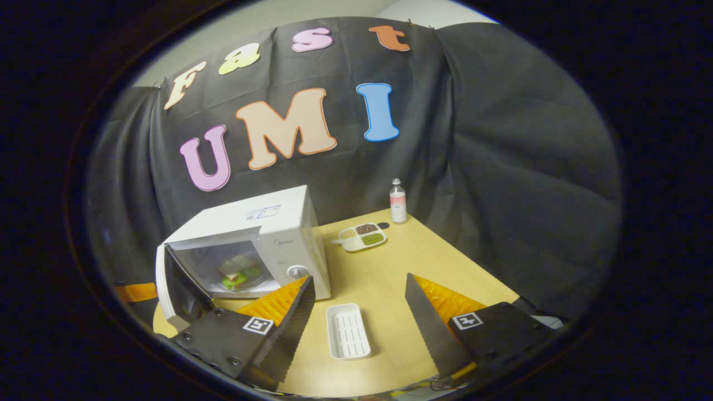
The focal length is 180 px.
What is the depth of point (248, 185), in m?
0.64
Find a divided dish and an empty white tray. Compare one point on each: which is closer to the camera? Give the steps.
Divided dish: at (361, 236), depth ≈ 63.3 cm
Empty white tray: at (348, 330), depth ≈ 28.2 cm
Depths: 28.2 < 63.3
Answer: empty white tray
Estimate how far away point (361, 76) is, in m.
0.54
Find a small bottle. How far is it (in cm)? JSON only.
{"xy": [397, 202], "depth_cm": 65.0}
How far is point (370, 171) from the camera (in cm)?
73.8
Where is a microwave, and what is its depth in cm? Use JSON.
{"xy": [250, 239], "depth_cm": 30.4}
